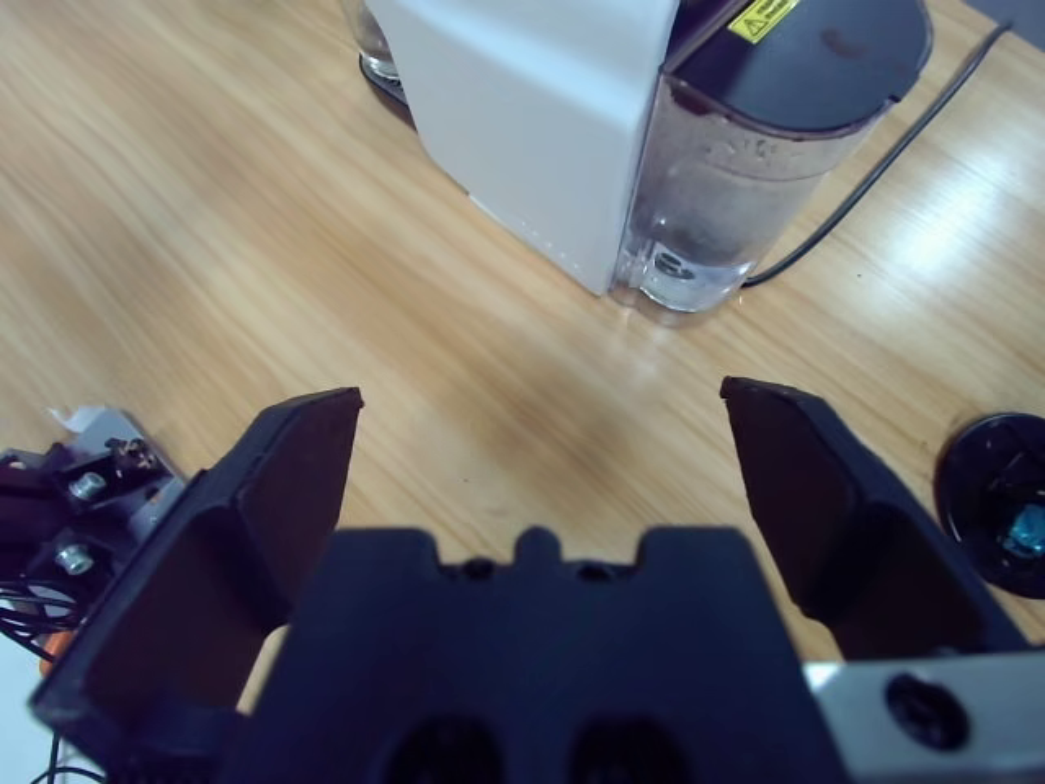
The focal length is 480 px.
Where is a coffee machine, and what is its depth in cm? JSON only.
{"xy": [647, 139], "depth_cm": 20.2}
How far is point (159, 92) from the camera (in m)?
0.397
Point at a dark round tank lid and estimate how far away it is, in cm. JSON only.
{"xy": [807, 66], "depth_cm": 16.9}
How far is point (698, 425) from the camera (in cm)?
31.3
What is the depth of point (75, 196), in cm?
37.4
